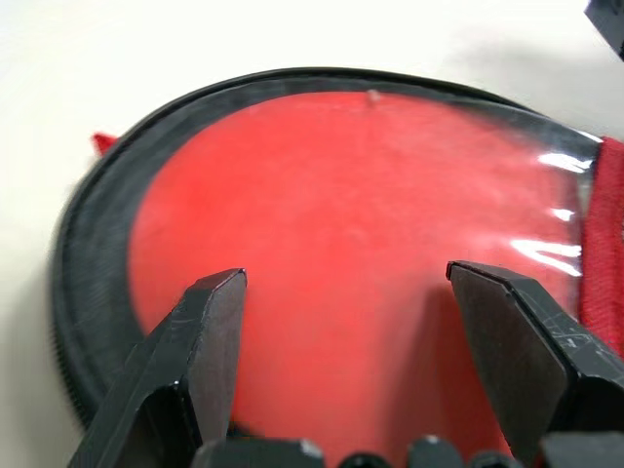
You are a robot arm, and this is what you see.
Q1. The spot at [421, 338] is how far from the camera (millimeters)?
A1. 103 mm

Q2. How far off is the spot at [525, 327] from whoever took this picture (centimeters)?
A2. 6.9 cm

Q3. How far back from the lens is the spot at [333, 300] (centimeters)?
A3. 10.5 cm

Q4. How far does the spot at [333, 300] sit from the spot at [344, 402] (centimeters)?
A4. 2.7 cm

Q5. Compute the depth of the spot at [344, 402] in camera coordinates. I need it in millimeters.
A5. 87 mm

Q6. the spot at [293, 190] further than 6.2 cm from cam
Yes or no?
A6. Yes

